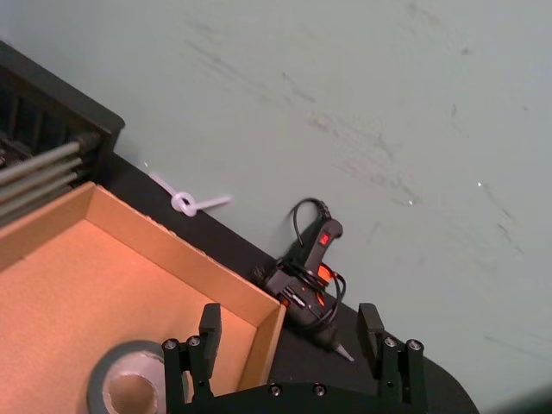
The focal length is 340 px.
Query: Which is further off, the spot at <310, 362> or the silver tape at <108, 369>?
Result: The spot at <310, 362>
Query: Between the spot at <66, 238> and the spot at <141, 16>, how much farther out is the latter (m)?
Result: 0.046 m
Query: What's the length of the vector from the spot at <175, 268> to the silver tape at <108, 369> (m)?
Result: 0.109 m
